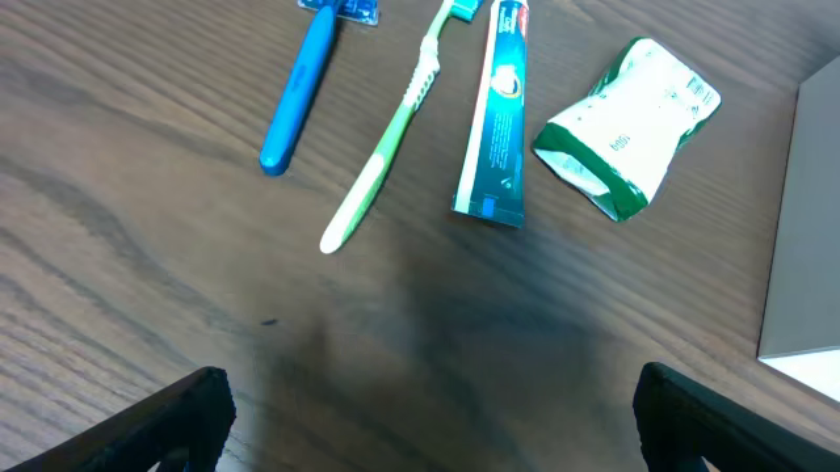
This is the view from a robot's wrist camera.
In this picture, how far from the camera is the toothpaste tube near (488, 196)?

Approximately 19.1 centimetres.

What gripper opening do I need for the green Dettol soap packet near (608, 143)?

Approximately 4.7 centimetres.

